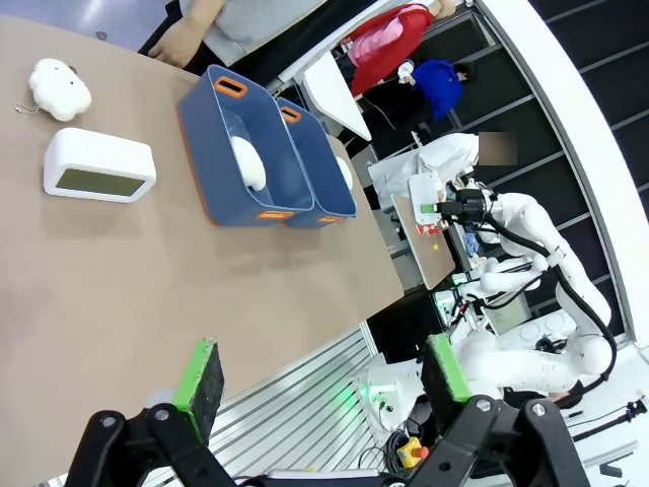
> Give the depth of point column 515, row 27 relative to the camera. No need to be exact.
364 cm
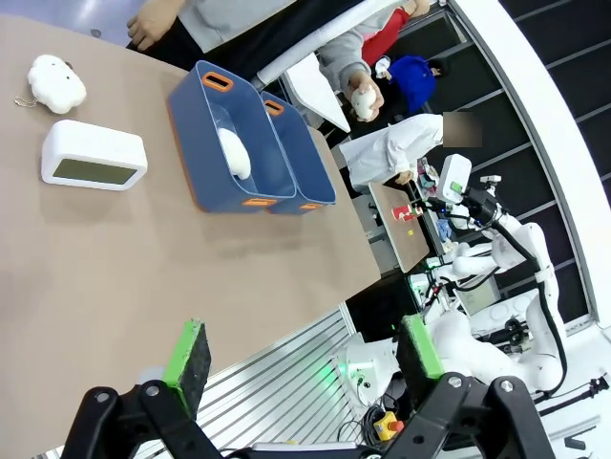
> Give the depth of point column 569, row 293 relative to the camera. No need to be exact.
363 cm
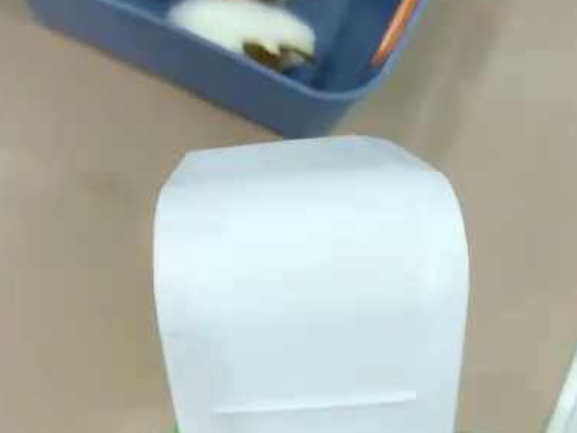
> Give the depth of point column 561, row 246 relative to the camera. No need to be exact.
40 cm
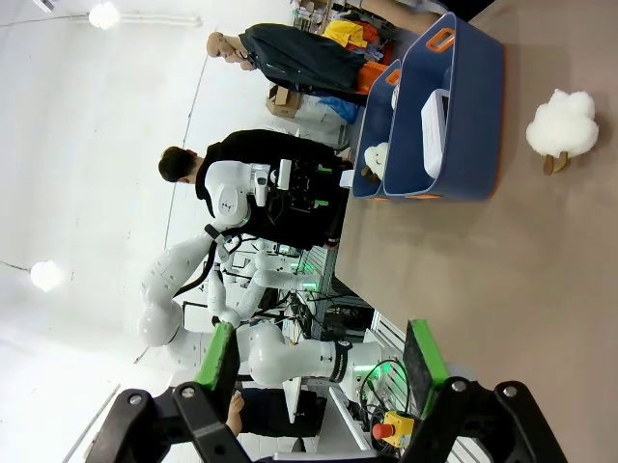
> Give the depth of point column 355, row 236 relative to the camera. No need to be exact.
103 cm
